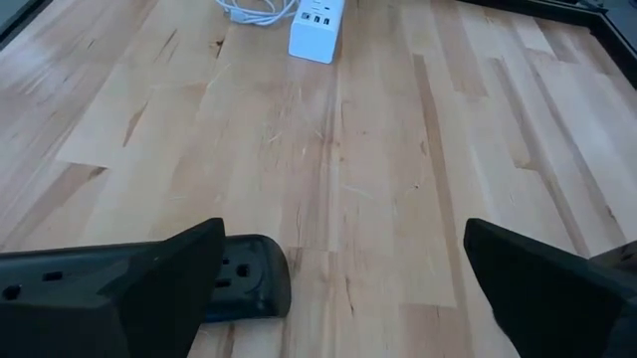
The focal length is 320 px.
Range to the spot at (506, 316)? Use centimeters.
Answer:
The camera is 8.7 cm from the spot at (506, 316).
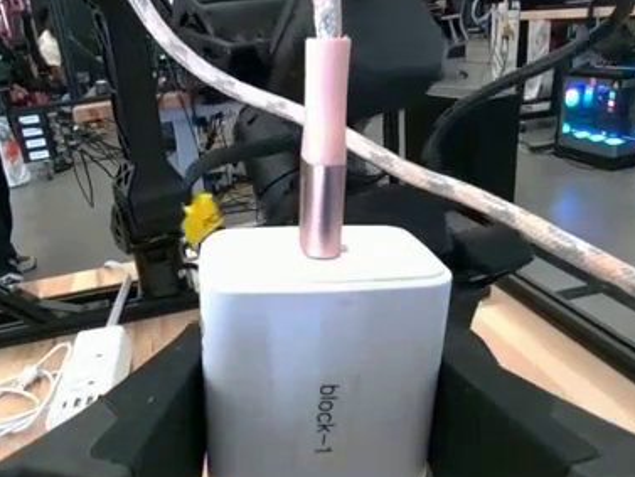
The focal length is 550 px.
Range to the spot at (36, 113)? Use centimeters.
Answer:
The camera is 207.9 cm from the spot at (36, 113).
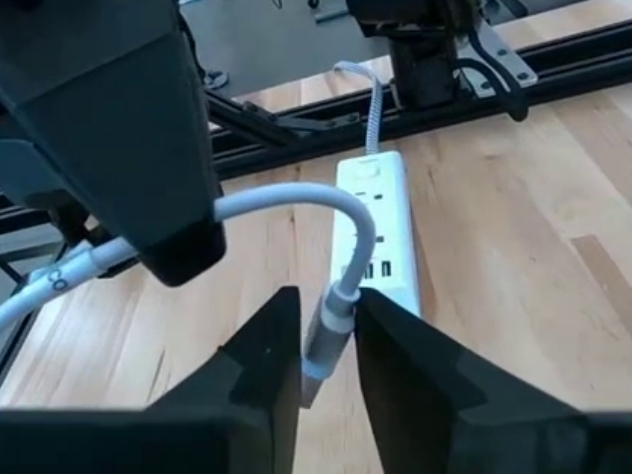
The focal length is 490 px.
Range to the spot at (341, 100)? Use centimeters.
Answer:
The camera is 49.0 cm from the spot at (341, 100).
